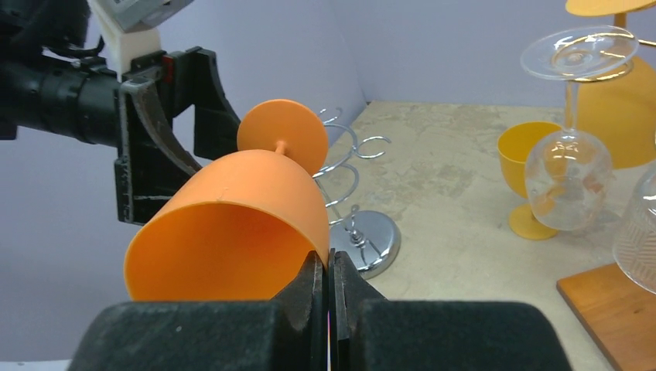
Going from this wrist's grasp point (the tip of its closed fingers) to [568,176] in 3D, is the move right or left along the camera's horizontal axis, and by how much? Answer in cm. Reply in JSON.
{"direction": "right", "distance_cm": 21.2}

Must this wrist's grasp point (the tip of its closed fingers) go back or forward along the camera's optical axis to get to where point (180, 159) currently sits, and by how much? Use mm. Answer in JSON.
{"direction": "forward", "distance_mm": 74}

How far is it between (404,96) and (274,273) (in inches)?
32.88

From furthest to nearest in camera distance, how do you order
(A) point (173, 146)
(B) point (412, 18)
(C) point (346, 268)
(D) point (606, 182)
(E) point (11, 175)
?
(B) point (412, 18)
(E) point (11, 175)
(D) point (606, 182)
(A) point (173, 146)
(C) point (346, 268)

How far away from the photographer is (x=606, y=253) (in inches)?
17.98

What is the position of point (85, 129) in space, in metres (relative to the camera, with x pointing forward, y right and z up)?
(0.239, -0.179, 0.044)

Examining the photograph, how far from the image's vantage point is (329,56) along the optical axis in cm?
88.1

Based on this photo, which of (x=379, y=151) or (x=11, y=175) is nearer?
(x=11, y=175)

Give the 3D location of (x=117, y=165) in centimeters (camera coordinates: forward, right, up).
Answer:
(21.4, -14.0, 1.6)

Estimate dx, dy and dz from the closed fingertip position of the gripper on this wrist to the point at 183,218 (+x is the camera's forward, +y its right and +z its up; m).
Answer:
(0.002, -0.066, 0.013)

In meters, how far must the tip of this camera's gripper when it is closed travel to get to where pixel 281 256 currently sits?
0.035

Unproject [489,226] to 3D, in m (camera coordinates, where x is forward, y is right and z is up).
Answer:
(0.557, 0.258, -0.060)

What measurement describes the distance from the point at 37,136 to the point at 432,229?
0.645 metres

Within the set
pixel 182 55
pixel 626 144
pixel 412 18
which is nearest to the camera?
pixel 182 55

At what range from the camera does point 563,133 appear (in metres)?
0.298

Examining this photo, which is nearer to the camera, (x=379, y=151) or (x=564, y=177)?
(x=564, y=177)

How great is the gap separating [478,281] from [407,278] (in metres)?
0.108

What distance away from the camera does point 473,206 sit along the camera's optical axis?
1.957 feet

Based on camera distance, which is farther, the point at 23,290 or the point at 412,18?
the point at 412,18

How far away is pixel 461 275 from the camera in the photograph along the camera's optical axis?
0.514m

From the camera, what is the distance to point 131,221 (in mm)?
232

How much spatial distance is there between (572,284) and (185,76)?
1.653ft

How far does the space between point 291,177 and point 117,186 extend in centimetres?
14.6

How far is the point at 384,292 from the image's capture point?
54.4cm

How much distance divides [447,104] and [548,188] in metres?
0.575

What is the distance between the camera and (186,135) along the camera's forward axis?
66.0 cm

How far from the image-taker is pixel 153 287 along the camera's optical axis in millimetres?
138
